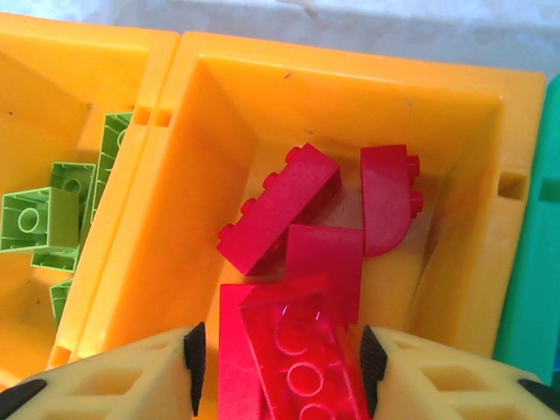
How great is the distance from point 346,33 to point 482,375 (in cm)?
18.9

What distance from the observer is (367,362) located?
0.087m

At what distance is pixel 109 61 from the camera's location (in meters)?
0.147

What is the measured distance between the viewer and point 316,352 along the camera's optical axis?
12.3cm

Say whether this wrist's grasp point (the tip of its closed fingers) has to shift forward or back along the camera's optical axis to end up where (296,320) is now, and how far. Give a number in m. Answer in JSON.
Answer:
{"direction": "forward", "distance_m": 0.033}

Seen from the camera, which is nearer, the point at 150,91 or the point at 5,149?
the point at 150,91

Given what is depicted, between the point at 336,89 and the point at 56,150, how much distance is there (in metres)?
0.182

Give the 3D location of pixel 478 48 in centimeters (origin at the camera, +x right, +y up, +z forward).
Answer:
(10.4, 8.7, 17.8)

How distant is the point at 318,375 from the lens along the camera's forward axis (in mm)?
122

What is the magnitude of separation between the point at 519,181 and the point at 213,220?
12.1 cm

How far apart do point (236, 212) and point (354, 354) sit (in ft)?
0.305

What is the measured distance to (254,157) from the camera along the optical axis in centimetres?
18.9

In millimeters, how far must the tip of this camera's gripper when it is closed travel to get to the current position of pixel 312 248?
57

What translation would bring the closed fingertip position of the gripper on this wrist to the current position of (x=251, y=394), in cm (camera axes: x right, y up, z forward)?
(-1.2, -3.9, 4.8)

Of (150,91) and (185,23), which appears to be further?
(185,23)

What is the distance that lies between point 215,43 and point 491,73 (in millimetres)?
90

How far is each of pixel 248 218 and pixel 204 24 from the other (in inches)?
5.65

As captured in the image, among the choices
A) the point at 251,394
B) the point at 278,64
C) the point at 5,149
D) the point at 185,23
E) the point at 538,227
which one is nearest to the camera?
the point at 538,227

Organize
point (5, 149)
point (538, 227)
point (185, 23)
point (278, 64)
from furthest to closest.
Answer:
point (185, 23), point (5, 149), point (278, 64), point (538, 227)

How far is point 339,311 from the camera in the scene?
0.135 meters

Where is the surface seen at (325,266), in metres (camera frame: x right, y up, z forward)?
(0.019, -0.022, 0.143)

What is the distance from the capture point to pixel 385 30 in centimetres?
19.2

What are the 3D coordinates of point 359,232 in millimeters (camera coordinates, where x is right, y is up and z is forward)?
(32, -8, 141)

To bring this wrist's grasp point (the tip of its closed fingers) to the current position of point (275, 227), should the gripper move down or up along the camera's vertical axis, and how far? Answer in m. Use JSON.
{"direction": "up", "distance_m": 0.029}

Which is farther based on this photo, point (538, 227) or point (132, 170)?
point (132, 170)

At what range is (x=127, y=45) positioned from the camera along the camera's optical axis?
13.2cm

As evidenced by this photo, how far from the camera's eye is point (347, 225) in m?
0.176
